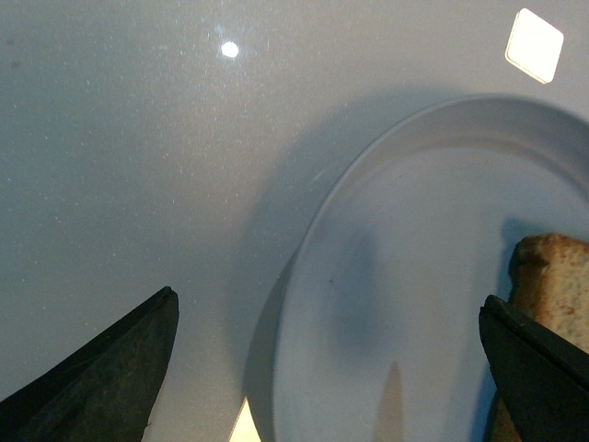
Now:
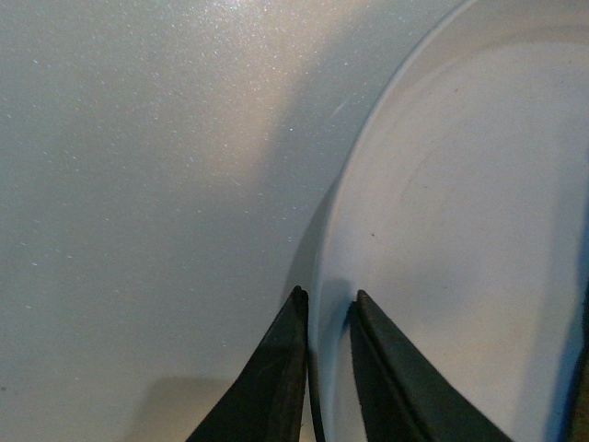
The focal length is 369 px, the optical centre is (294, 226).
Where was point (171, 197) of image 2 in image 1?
[228, 268]
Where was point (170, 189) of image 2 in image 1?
[228, 262]
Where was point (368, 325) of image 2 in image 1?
on the gripper
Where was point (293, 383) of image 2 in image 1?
on the gripper
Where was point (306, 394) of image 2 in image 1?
on the gripper
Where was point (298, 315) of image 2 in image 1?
on the gripper
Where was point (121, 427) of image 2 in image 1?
out of view
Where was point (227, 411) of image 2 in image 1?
on the gripper
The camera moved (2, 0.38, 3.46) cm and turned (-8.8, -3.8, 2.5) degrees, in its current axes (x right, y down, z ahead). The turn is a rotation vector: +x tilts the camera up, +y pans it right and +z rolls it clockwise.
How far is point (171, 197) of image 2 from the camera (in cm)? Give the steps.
In image 1: (228, 268)
Lens distortion: small
Without the rotation = (228, 268) rotated by (8.8, 3.8, -2.5) degrees = (254, 213)
Shift in x = 254 − 171 = 83 px
Pixels from centre = 254 − 294 = -40 px
Depth = (focal length × move right − pixels from centre × move ahead) / shift = (369 × 2 − (-40) × 3.46) / 83 = (738 − (-138.4)) / 83 = 876.4 / 83 = 10.6 cm
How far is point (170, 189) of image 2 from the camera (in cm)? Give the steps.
In image 1: (228, 262)
Lens distortion: small
Without the rotation = (228, 262) rotated by (8.8, 3.8, -2.5) degrees = (254, 207)
Shift in x = 254 − 170 = 84 px
Pixels from centre = 254 − 294 = -40 px
Depth = (focal length × move right − pixels from centre × move ahead) / shift = (369 × 2 − (-40) × 3.46) / 84 = (738 − (-138.4)) / 84 = 876.4 / 84 = 10.4 cm
